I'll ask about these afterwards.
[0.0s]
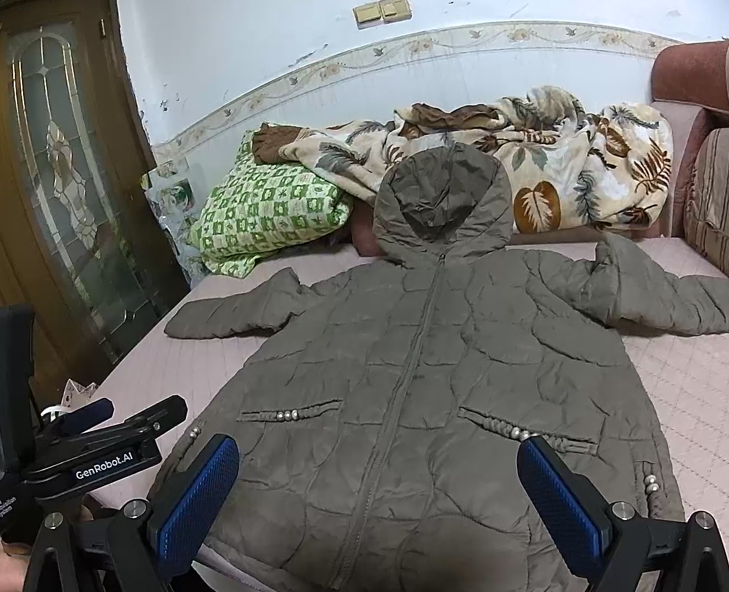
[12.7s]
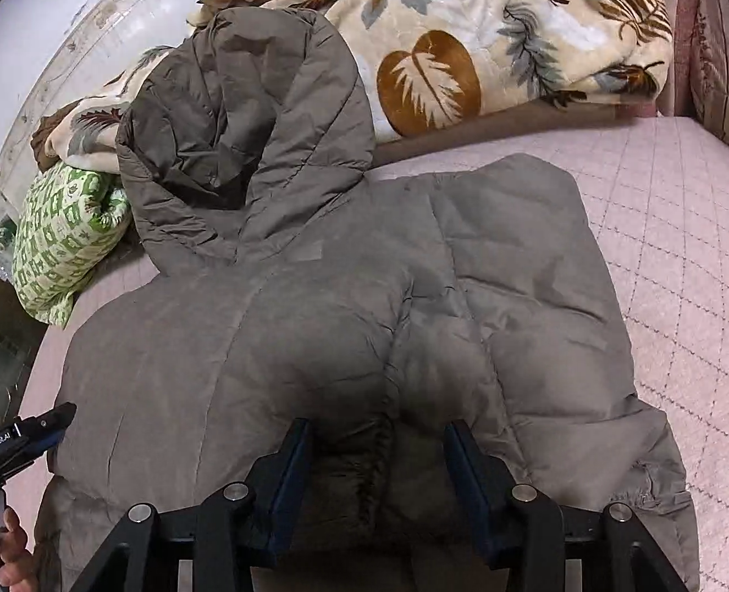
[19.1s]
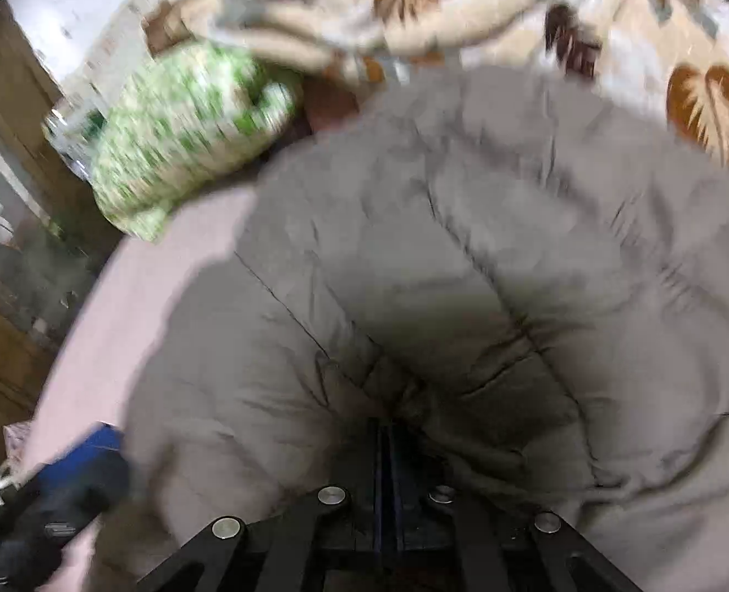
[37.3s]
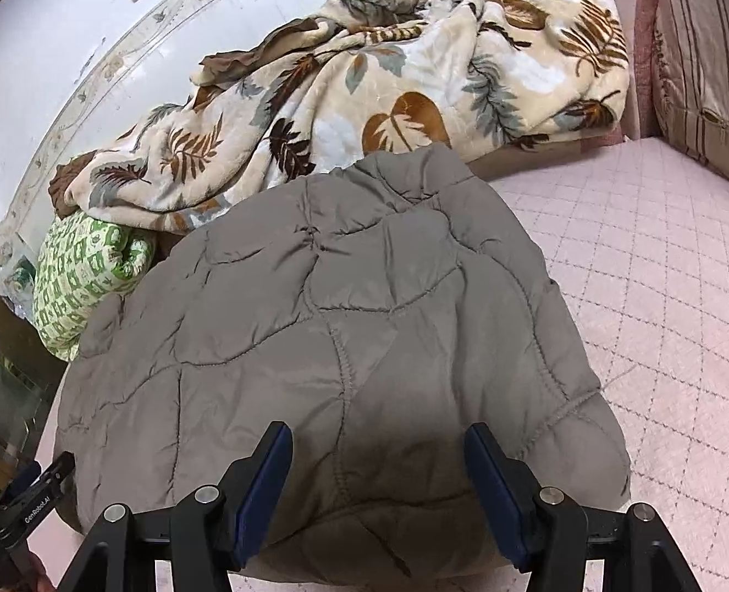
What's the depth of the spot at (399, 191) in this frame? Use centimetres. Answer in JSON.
{"value_cm": 26}
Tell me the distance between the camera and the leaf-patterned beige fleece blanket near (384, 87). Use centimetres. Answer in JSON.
{"value_cm": 37}
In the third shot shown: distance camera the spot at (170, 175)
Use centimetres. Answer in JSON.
{"value_cm": 41}
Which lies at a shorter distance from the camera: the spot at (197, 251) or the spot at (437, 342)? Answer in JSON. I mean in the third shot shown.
{"value": "spot at (437, 342)"}
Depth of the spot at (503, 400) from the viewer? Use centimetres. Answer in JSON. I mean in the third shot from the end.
{"value_cm": 10}
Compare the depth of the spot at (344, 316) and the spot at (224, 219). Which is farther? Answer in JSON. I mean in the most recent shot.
{"value": "spot at (224, 219)"}
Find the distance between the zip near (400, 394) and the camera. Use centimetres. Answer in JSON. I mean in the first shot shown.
{"value_cm": 34}
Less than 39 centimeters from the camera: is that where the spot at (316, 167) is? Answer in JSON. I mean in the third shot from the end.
{"value": true}
